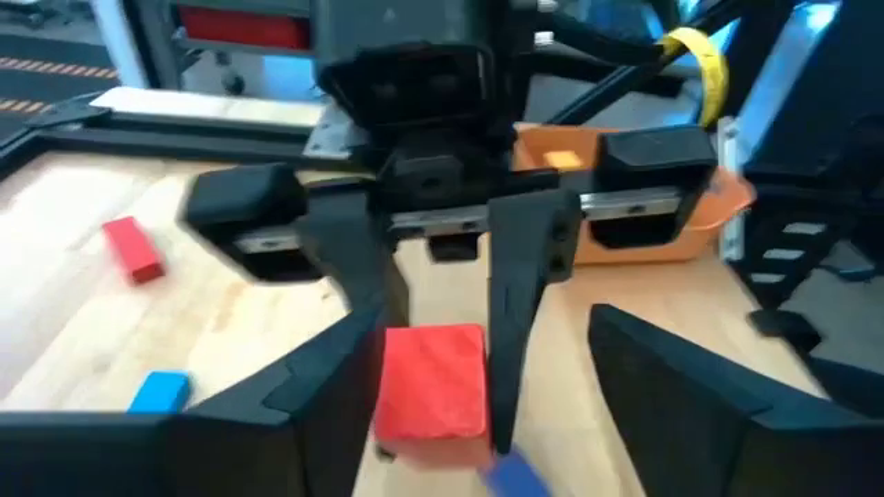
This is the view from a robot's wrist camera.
sideways offset of the blue block at (163, 392) from fingertips = left by 18 cm
EE vertical move in image to aim at the blue block at (163, 392) = down
fingertips to the blue block at (163, 392) along approach axis = 13 cm
the red block at (431, 413) lateral side = left
